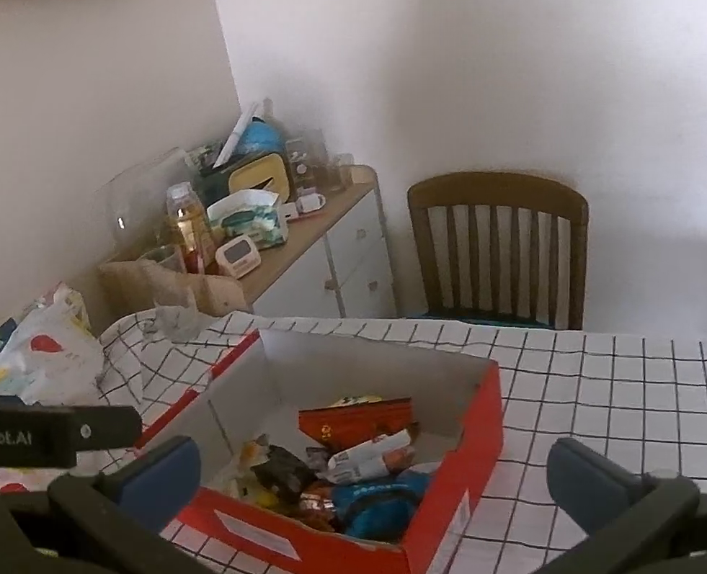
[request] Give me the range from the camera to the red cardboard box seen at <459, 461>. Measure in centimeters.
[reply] about 37.9cm
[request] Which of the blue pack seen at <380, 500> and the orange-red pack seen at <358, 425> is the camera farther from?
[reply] the orange-red pack
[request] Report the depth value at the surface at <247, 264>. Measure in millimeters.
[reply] about 917mm
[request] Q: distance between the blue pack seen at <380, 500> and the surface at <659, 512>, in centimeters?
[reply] about 33.1cm
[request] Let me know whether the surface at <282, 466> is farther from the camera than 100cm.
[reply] no
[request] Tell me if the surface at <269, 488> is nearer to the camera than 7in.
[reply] no
